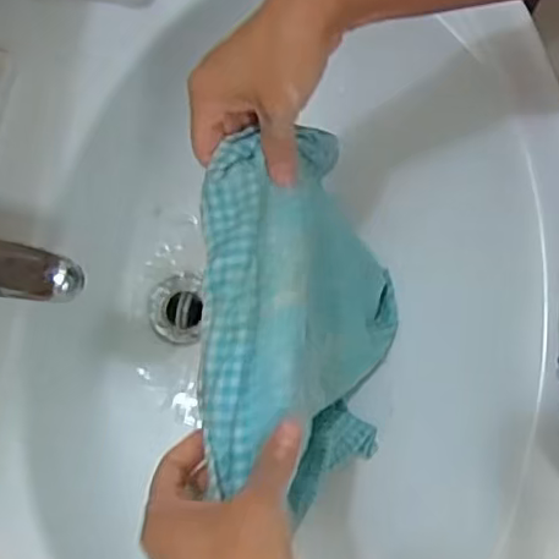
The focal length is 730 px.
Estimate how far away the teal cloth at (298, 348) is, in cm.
51.9
